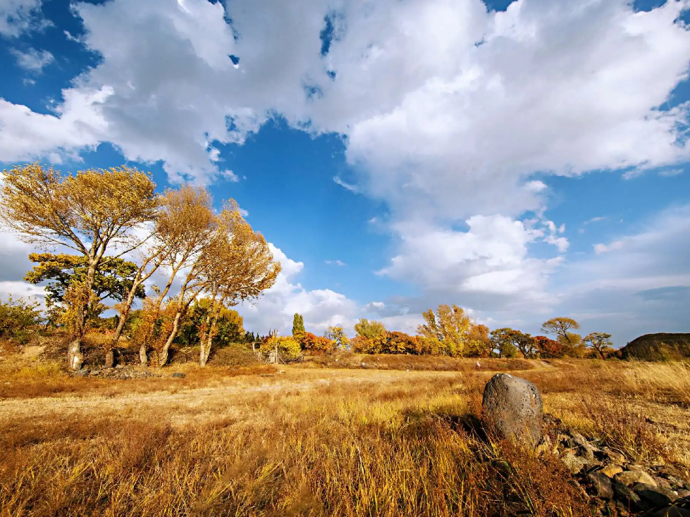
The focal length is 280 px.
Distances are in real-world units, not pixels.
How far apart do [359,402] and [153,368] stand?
58.9 feet

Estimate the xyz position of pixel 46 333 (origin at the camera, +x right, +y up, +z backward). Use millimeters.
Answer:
(-22318, -5694, -20475)

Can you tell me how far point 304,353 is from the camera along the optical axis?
36.1m

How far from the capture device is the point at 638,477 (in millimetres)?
3194

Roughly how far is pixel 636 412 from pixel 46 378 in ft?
72.7

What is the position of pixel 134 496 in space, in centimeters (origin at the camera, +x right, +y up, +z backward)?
(-261, -298, -341)

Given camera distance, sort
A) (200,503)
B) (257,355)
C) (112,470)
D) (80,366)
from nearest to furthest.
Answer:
(200,503)
(112,470)
(80,366)
(257,355)

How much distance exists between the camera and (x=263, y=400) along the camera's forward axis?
1031 cm

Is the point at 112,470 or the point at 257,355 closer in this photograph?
the point at 112,470

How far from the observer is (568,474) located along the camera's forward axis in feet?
11.8

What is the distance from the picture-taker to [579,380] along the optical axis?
1290cm

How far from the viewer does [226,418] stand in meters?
7.61

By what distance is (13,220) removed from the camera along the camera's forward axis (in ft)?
53.0

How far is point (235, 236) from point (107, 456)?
21131 mm

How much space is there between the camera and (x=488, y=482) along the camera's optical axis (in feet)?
12.3

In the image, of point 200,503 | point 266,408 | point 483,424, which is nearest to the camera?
point 200,503

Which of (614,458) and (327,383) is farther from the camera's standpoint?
(327,383)

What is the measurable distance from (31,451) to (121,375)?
1433cm

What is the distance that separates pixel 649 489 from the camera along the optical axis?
3.00 metres

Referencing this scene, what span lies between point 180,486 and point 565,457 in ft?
17.8

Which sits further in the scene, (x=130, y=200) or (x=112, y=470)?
(x=130, y=200)

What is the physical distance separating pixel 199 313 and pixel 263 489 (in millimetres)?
27490

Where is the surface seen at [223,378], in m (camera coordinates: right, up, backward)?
(-7.59, -7.52, -17.15)
